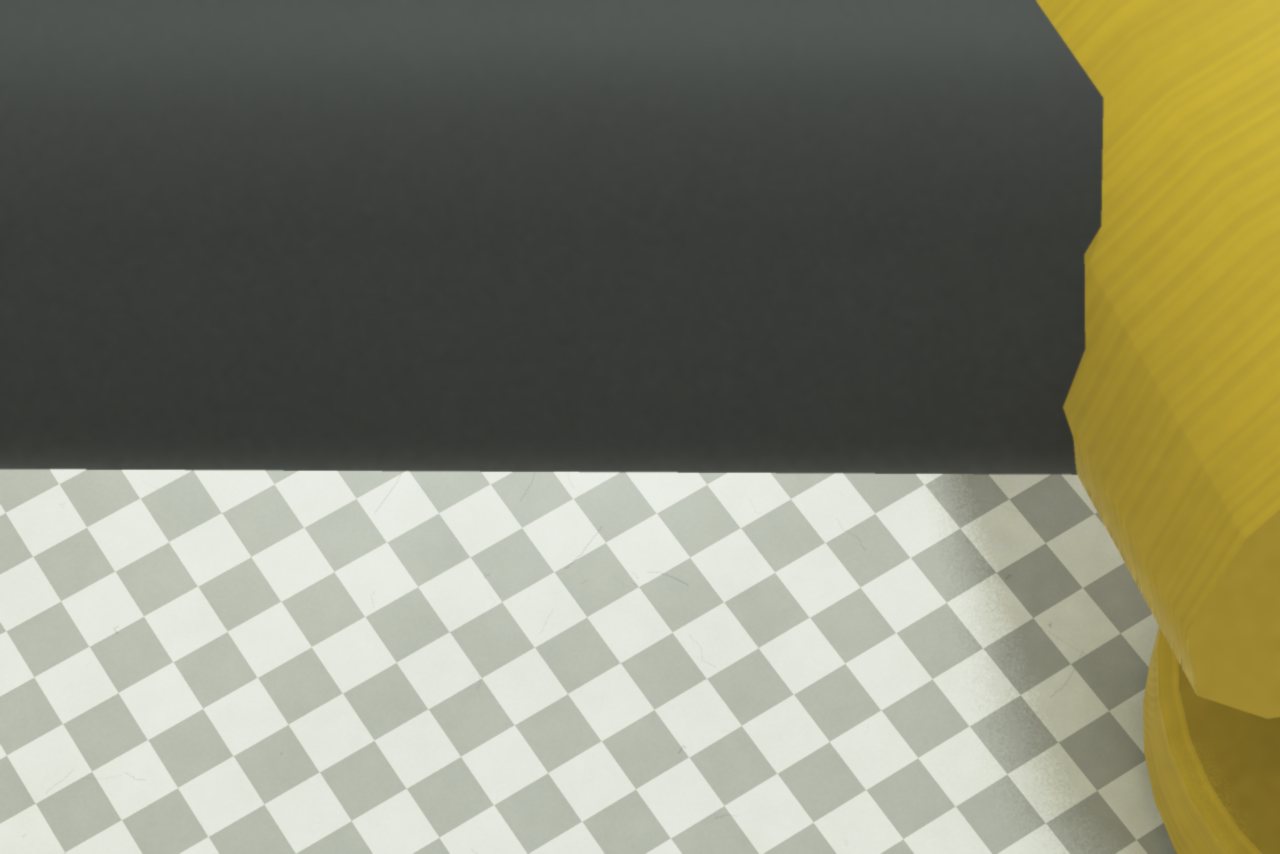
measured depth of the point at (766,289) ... 17.7 inches
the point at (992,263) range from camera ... 17.5 inches
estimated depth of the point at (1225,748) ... 26.2 inches
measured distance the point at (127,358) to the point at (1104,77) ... 6.0 inches
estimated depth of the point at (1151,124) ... 17.1 inches
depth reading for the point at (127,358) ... 18.6 inches
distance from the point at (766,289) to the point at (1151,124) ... 2.4 inches
